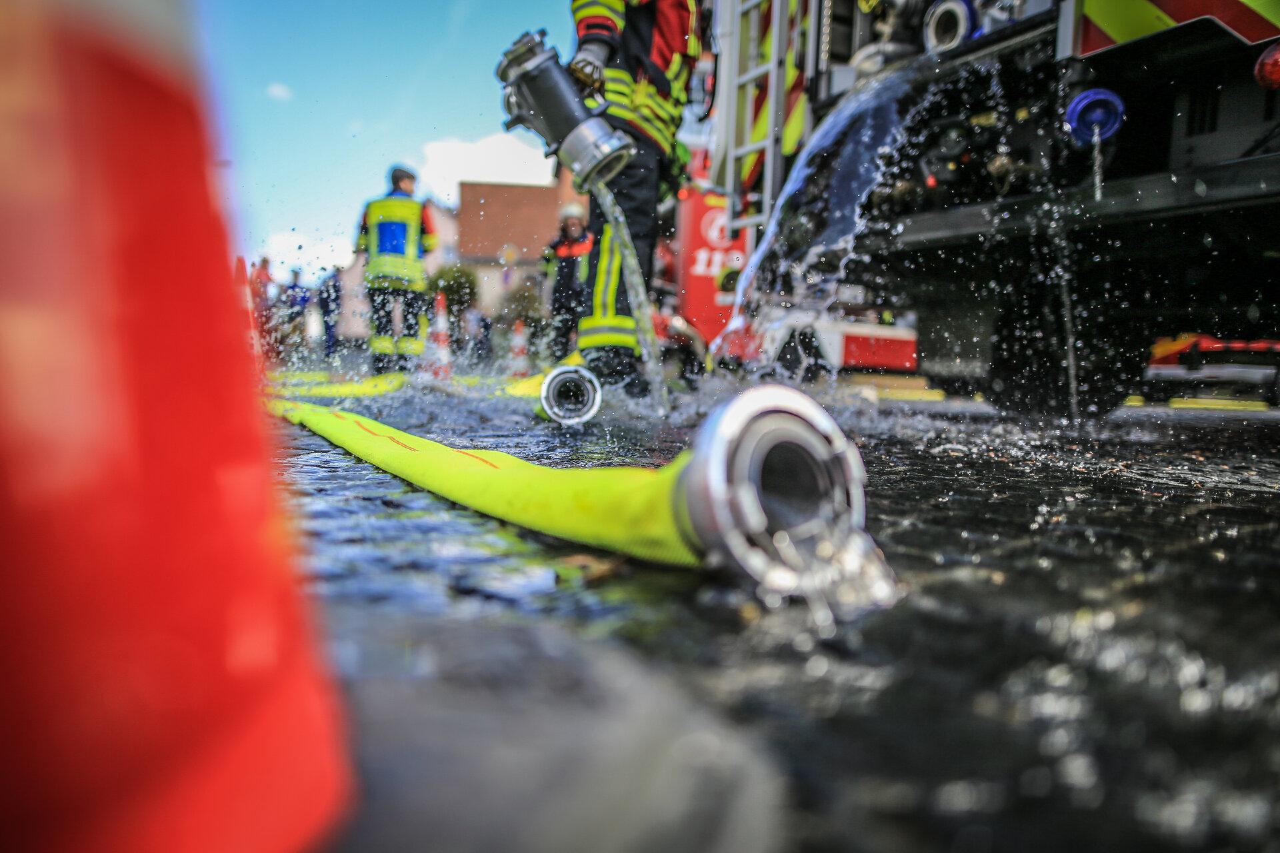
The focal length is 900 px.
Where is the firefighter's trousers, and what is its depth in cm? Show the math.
Pixel: (608, 251)
Edges: (601, 346), (647, 138)
Size in pixels = sqrt((647 - 601)^2 + (346 - 138)^2) = 213 px
True size ≈ 89.6 cm
Distance from the camera = focal length * true size / size in pixels = 900 * 89.6 / 213 = 378.6 cm
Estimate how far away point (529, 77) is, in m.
3.23
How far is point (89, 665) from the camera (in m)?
0.83
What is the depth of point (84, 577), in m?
0.84
